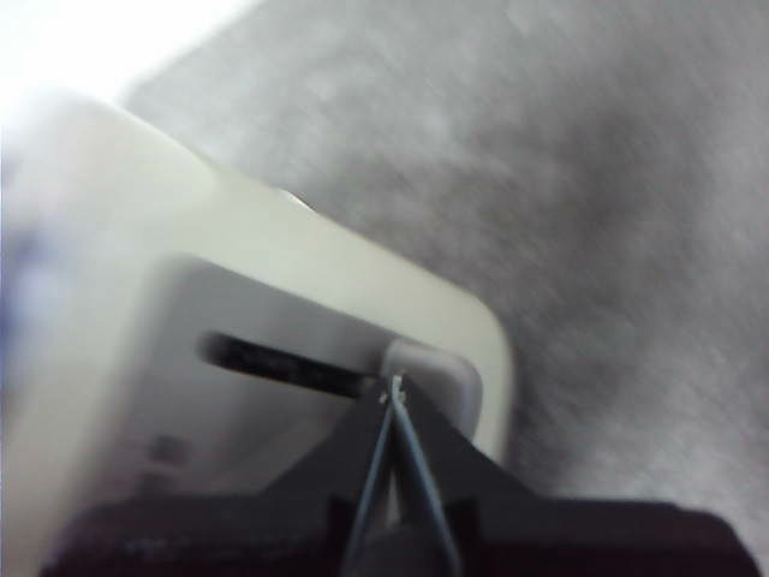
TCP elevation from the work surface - 100 mm
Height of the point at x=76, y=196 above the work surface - 168 mm
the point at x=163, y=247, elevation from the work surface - 150 mm
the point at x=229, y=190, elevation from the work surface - 138 mm
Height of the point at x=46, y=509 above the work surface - 155 mm
